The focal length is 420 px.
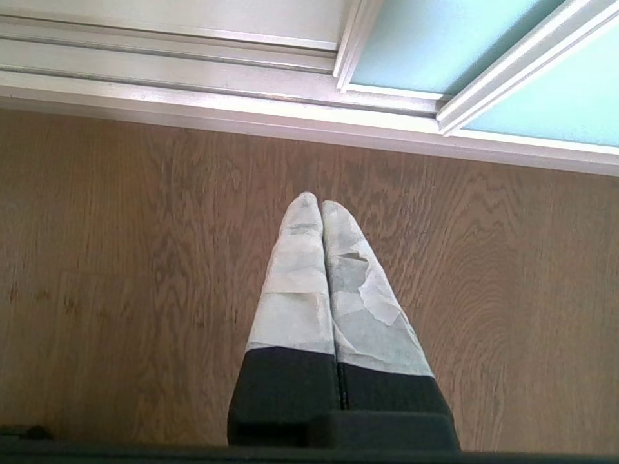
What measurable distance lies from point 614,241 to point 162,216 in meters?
0.692

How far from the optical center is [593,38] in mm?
294

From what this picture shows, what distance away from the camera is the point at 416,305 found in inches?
24.88

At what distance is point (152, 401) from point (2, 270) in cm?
29.0

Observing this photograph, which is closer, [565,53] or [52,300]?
[565,53]

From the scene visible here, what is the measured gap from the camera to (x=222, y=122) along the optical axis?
57.2 cm

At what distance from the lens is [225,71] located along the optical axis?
20.93 inches

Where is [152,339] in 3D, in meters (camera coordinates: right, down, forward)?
(-0.230, 0.157, 0.586)

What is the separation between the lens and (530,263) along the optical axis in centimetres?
65.5

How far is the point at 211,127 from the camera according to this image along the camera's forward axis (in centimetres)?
59.4

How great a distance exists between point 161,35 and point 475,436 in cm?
73.1

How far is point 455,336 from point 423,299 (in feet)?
0.250

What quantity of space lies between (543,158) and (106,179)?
0.636 metres

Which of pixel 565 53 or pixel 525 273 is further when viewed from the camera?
pixel 525 273

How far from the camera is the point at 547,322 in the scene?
0.658 m

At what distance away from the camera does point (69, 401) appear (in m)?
0.571

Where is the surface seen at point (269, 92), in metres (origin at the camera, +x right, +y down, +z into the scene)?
(-0.053, -0.183, 0.536)

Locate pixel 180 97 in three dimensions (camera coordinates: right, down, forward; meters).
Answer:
(-0.169, -0.176, 0.528)

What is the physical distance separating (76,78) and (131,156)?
12.4 cm

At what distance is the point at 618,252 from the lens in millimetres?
672

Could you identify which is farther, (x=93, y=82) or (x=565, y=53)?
(x=93, y=82)
